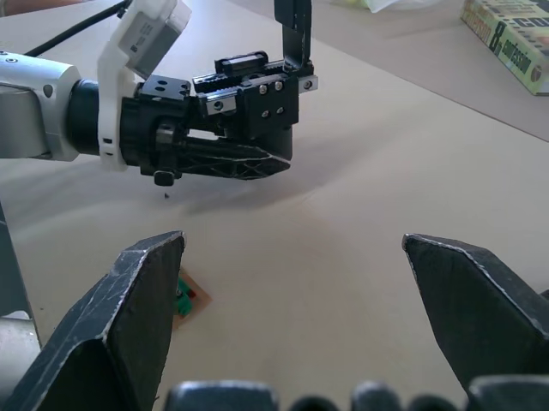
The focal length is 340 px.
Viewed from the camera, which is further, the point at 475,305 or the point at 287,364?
the point at 287,364

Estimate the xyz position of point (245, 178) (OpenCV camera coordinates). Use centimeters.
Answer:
(-2.0, -1.7, 22.8)

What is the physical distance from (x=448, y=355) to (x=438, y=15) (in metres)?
0.569

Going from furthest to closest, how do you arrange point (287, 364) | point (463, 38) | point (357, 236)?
point (463, 38) → point (357, 236) → point (287, 364)

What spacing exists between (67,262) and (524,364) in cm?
23.0

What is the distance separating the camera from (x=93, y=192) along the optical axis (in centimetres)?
25.2

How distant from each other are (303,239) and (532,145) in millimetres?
218

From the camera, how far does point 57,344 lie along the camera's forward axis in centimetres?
5.6

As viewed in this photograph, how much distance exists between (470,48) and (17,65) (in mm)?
470

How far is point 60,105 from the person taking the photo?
19.4 centimetres

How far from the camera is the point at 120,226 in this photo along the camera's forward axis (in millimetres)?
229

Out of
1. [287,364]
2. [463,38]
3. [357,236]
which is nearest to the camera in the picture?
[287,364]

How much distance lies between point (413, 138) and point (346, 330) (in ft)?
0.614

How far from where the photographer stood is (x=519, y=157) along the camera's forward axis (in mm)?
268

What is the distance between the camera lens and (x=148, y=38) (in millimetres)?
175

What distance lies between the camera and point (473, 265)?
2.87 inches

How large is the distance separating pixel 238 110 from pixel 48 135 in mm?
117

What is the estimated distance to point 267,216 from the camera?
23.1cm

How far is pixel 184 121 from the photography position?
20.2 cm

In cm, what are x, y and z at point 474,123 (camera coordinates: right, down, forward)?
(18.1, -7.3, 30.4)

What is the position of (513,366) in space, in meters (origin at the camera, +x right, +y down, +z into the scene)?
(0.045, 0.031, 0.063)

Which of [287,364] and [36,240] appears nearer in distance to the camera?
[287,364]

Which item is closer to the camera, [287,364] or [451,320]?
[451,320]
